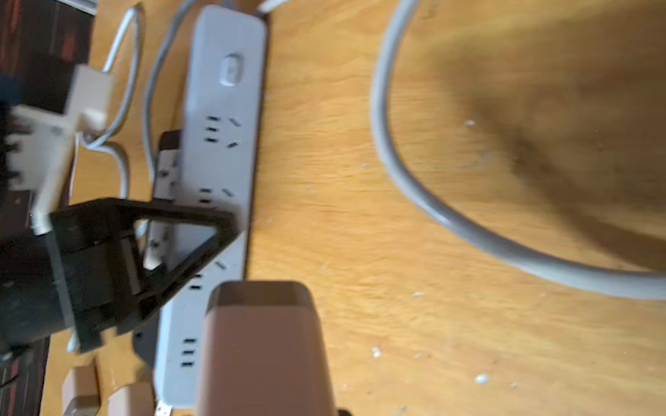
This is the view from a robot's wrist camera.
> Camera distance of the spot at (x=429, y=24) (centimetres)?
Approximately 20.6cm.
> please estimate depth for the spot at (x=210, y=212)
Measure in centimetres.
Depth: 24.7cm.
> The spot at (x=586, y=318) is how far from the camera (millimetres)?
Close to 158mm.
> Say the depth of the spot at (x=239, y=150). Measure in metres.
Estimated at 0.266m.
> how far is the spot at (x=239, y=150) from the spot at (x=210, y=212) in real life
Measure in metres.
Around 0.042m, point to point.
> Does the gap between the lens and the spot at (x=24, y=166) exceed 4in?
Yes
